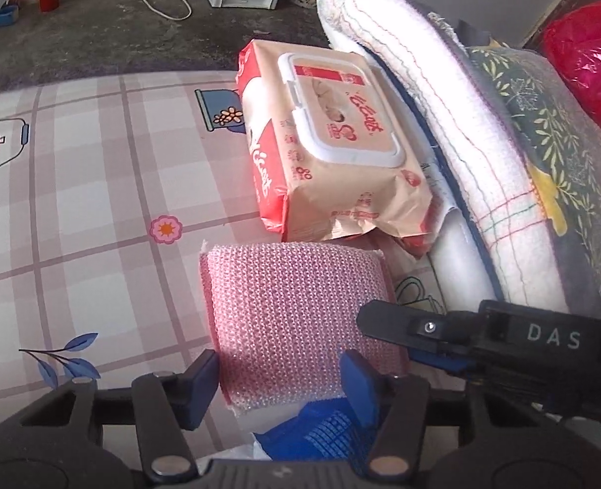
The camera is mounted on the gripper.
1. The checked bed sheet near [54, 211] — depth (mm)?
About 211mm.
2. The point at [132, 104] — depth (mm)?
About 270mm.
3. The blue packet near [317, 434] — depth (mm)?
About 167mm.
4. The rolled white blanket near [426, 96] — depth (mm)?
About 287mm.
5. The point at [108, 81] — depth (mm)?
About 276mm.
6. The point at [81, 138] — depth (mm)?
About 241mm.
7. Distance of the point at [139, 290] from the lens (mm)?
208mm, roughly.
